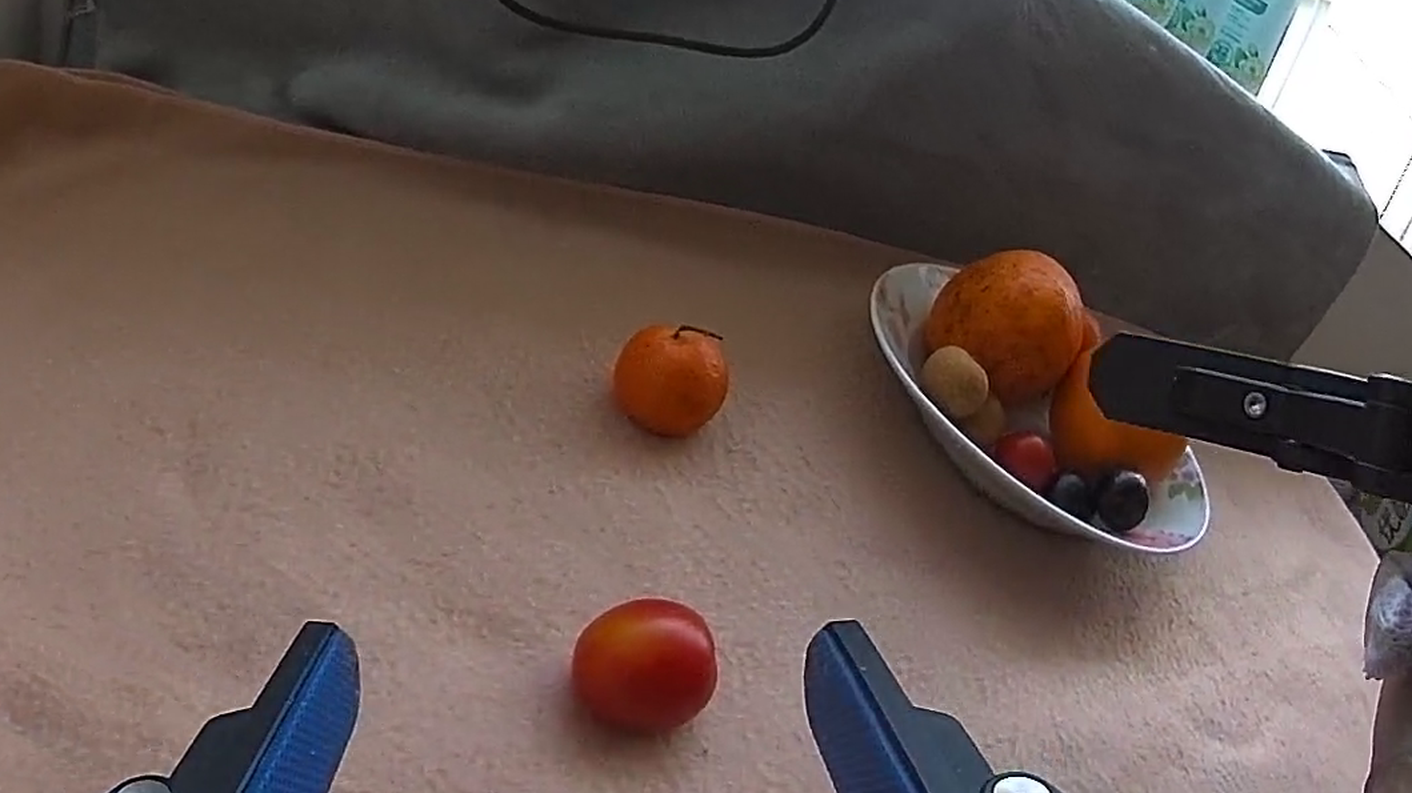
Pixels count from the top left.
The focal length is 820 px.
width of the red tomato near (647,656) (millimetres) = 33
nearer item, the plate vs the red tomato near (647,656) = red tomato
